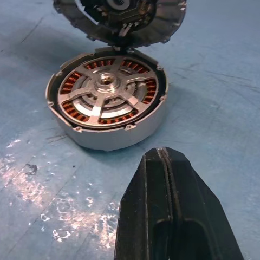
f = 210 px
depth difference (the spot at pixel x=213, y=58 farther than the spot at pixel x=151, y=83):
0.058m
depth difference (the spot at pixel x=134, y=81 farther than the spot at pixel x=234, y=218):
0.037m
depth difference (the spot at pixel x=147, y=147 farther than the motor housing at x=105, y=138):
0.022m
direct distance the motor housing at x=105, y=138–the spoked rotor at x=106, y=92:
0.042m
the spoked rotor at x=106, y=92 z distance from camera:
0.170m
